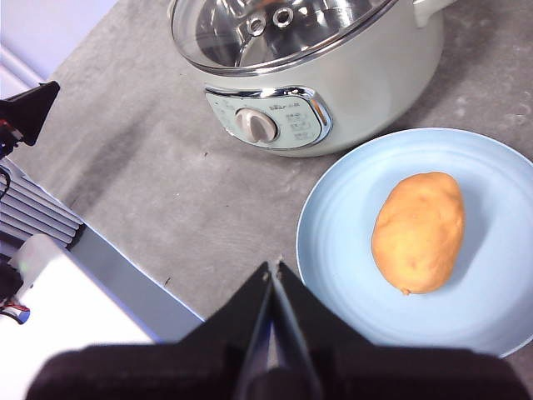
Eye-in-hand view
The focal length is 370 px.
Input: When the lid is moved to the potato, does it go right or left in the photo?
(A) right (B) left
Output: (A) right
Input: As seen in the frame, should the plate at [480, 312] be carried up or down to reach the potato?
(A) down (B) up
Output: (B) up
Input: Pick farther or closer: relative to the camera, which way must the plate at [480, 312] move to reach the lid?
(A) closer (B) farther
Output: (B) farther
Input: To bring the lid over to the potato, does the robot need to move it down or up in the image?
(A) up (B) down
Output: (B) down
Input: Thinking about the lid, would the potato need to go farther away from the camera or closer to the camera to end up in the same spot?
(A) farther (B) closer
Output: (A) farther
Input: To place the plate at [480, 312] at the lid, which direction across the image would it travel, left or right?
(A) right (B) left
Output: (B) left
